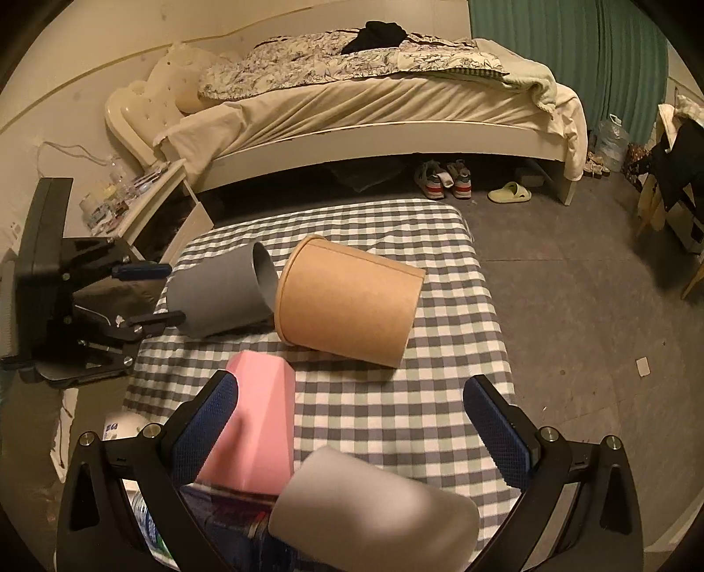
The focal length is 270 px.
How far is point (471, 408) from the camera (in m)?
0.097
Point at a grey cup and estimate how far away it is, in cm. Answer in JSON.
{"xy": [228, 291], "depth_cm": 20.5}
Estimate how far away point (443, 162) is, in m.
1.113
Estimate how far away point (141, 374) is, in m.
0.231
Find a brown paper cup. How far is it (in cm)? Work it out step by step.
Pixel: (343, 300)
Opposite edges: (278, 283), (414, 317)
Size in the image = sqrt((414 - 278)**2 + (317 - 283)**2) = 140 px
True size ~ 8.7 cm
Distance from the camera = focal length * true size / size in the image = 270 * 8.7 / 140 = 16.8 cm
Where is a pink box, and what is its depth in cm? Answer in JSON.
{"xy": [250, 457], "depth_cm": 12.6}
